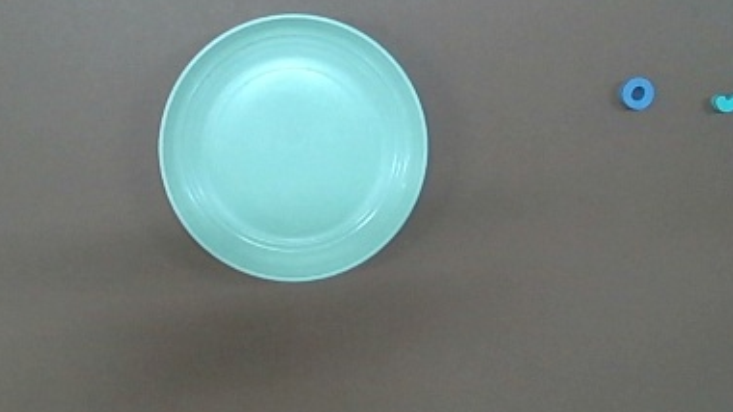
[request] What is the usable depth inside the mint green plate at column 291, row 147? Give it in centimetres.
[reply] 2.1
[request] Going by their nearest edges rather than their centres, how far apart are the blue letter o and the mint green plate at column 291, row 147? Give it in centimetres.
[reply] 15.9
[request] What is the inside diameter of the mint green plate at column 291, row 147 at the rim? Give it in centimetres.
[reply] 18.6
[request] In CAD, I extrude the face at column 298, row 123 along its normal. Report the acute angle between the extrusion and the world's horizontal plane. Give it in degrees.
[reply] 89
